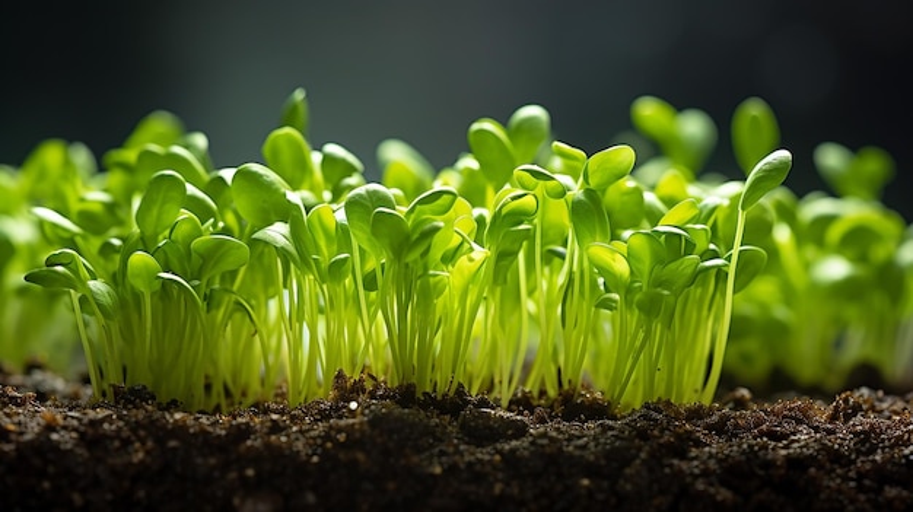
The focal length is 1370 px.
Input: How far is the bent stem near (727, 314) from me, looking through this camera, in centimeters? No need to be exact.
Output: 27 cm
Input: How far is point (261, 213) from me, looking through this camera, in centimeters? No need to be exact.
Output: 27 cm
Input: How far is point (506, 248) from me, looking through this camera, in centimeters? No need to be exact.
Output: 27 cm
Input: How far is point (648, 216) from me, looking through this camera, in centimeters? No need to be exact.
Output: 29 cm
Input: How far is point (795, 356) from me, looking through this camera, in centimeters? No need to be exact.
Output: 36 cm
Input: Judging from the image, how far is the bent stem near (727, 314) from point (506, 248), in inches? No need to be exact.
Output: 2 in
